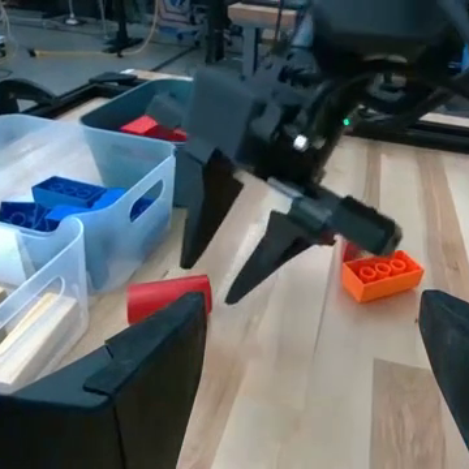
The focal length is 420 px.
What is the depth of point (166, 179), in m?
0.382
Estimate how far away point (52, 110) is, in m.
0.634
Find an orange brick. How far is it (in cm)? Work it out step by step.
Position in the image: (382, 272)
Edges: (343, 284), (421, 267)
Size in pixels = sqrt((421 - 343)**2 + (284 - 267)**2) = 80 px
True size ~ 7.2 cm
Depth = focal length * true size / size in pixels = 420 * 7.2 / 80 = 37.8 cm
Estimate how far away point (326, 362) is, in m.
0.303
